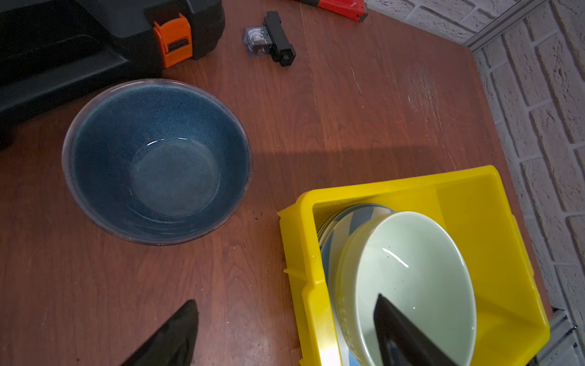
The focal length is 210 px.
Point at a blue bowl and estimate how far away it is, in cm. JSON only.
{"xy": [158, 162], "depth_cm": 23.1}
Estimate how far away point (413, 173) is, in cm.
40.6
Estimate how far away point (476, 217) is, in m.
0.35
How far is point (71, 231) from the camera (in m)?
0.20
